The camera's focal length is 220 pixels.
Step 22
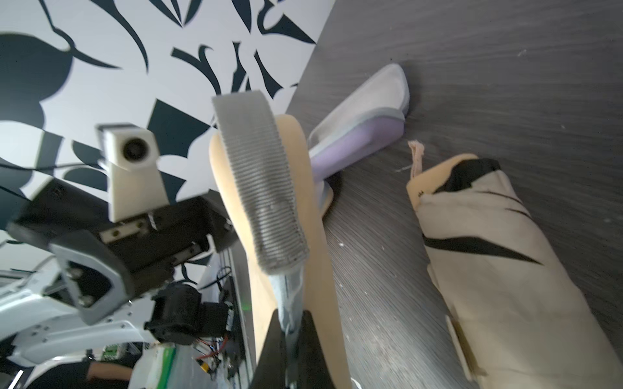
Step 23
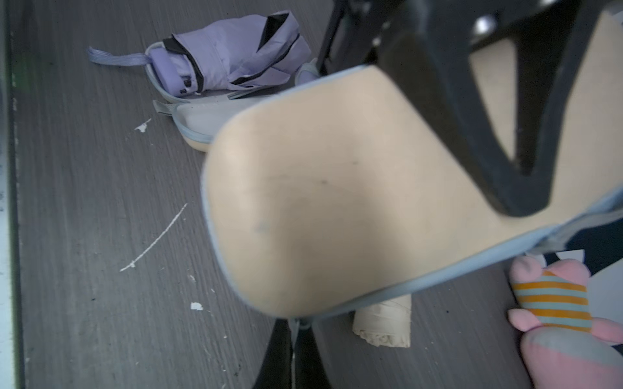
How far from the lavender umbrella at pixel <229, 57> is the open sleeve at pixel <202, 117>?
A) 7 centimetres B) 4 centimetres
A
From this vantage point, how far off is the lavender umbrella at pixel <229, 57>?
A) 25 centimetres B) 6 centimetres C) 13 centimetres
A
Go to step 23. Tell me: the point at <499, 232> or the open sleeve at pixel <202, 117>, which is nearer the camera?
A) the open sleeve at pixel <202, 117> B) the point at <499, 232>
B
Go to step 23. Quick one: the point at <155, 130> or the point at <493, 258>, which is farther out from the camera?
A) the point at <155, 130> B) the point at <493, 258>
A
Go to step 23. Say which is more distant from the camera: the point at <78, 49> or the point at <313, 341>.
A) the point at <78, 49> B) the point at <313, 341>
A
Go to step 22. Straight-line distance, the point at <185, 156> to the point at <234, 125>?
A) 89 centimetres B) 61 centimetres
B
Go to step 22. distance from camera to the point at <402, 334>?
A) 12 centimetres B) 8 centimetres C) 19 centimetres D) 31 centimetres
C
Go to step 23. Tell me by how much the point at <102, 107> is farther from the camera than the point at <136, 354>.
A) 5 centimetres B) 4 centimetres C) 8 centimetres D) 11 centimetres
A
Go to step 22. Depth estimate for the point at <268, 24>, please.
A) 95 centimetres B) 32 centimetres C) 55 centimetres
C
